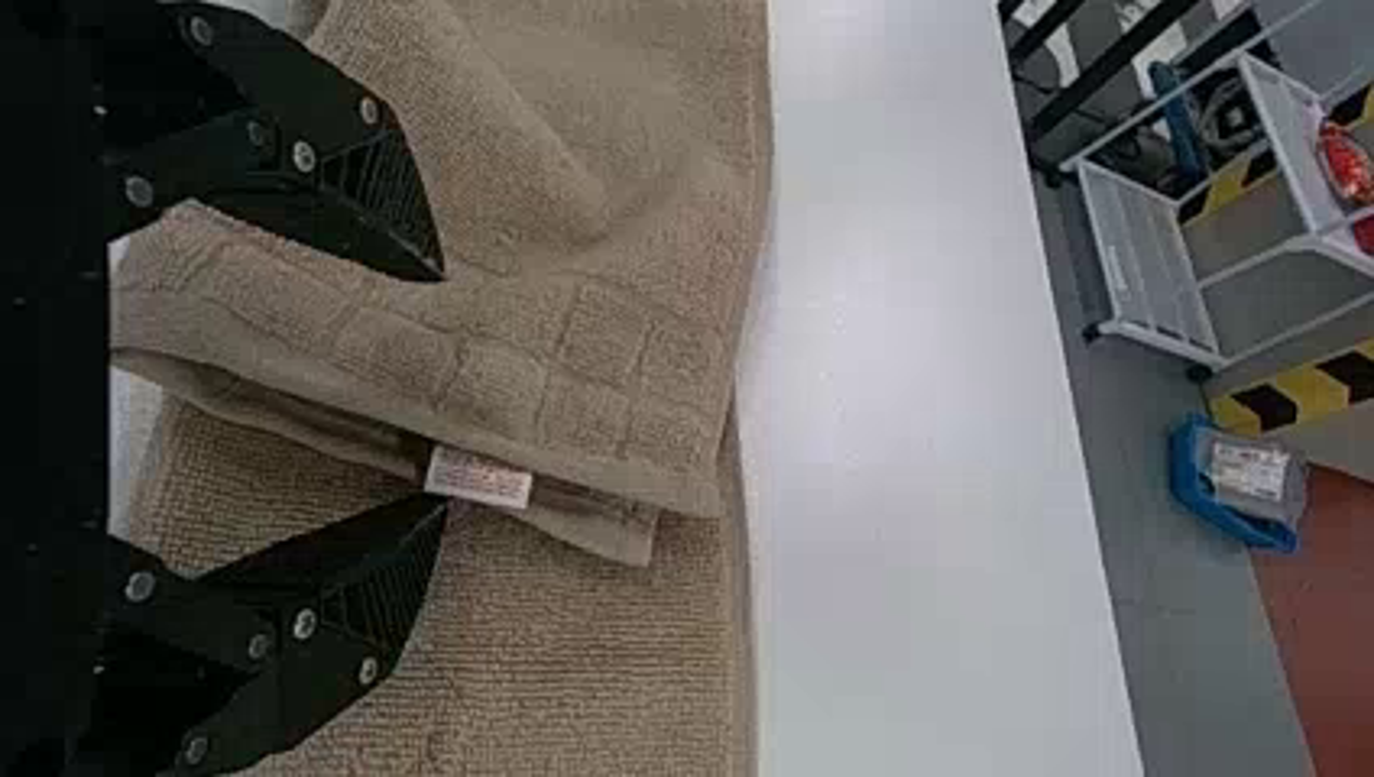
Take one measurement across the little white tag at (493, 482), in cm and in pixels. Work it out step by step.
Real size ~ 2.7 cm
Edge pixels: (429, 467), (530, 492)
Apparent size = sqrt((530 - 429)**2 + (492 - 467)**2) = 104 px
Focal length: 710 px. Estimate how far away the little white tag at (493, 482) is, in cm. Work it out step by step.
Distance from the camera = focal length * real size / apparent size = 710 * 2.7 / 104 = 18.4 cm
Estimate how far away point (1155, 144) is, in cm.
230.3
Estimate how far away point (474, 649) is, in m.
0.18
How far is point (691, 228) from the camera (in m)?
0.25
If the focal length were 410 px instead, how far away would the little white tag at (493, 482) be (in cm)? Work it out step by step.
Distance from the camera = focal length * real size / apparent size = 410 * 2.7 / 104 = 10.6 cm
